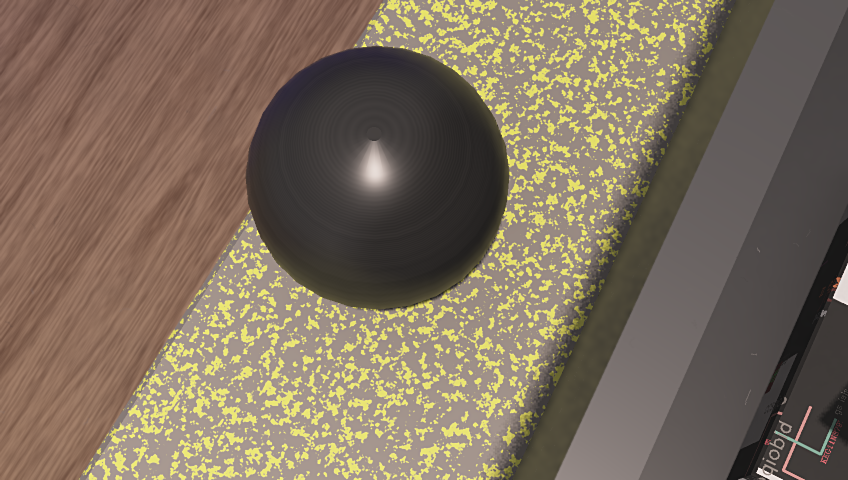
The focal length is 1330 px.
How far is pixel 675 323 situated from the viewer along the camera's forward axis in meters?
0.156

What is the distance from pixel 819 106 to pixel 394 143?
0.412 ft

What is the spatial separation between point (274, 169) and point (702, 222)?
14.3 cm

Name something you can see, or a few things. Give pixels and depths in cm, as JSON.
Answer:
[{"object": "ball", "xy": [377, 177], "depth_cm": 27.7}]

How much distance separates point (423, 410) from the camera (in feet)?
1.062

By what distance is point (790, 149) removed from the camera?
338 mm

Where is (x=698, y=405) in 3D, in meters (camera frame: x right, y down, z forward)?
(0.066, 0.040, 0.321)

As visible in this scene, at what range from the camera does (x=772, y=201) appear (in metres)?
0.335

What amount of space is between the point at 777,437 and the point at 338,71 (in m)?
0.125

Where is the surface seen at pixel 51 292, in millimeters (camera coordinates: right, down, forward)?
(-349, 49, 1250)

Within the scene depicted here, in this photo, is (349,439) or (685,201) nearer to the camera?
(685,201)

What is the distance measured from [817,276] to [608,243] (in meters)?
0.051

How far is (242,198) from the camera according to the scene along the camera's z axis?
1275 mm

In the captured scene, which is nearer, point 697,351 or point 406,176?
point 406,176

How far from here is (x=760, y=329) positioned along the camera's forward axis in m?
0.326

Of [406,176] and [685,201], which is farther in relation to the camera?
[406,176]

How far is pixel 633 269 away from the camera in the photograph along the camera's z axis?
8.05 inches

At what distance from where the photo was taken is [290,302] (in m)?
0.330
